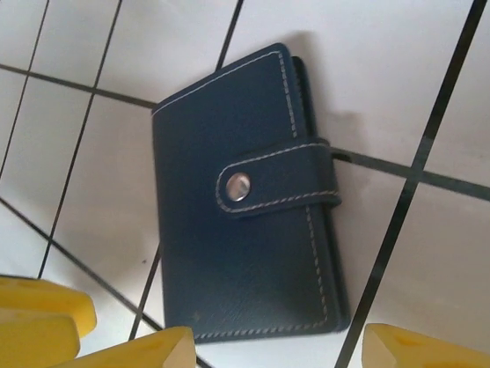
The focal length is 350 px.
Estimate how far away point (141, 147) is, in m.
0.18
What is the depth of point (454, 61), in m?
0.11
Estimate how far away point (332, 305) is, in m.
0.11
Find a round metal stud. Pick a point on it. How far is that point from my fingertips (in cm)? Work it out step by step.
Where the fingertips would meet: at (278, 343), depth ≈ 9.3 cm
Round metal stud: at (238, 185), depth ≈ 12.5 cm
Ahead = object depth − fingertip depth = 12.5 − 9.3 = 3.2 cm
Right of the fingertips ≈ -1.3 cm
Down from the fingertips ≈ -4.5 cm
Straight-line distance = √(ahead² + right² + down²) = √(3.2² + (-1.3)² + (-4.5)²) = 5.7 cm
